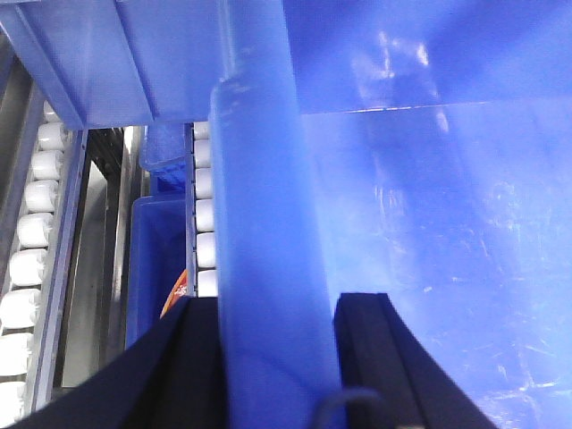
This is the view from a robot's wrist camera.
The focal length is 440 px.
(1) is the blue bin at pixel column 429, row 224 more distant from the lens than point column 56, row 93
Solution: no
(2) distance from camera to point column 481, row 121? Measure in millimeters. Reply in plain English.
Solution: From the viewpoint of this photo, point column 481, row 121 is 313 millimeters away.
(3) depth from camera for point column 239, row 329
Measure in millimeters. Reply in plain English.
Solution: From the viewpoint of this photo, point column 239, row 329 is 86 millimeters away.
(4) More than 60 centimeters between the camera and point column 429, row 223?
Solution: no
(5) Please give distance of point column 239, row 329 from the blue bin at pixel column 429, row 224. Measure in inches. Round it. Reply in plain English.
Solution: Taking depth into account, point column 239, row 329 and the blue bin at pixel column 429, row 224 are 9 inches apart.
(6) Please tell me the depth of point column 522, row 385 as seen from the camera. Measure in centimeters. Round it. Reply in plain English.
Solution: Point column 522, row 385 lies at roughly 25 centimeters from the camera.
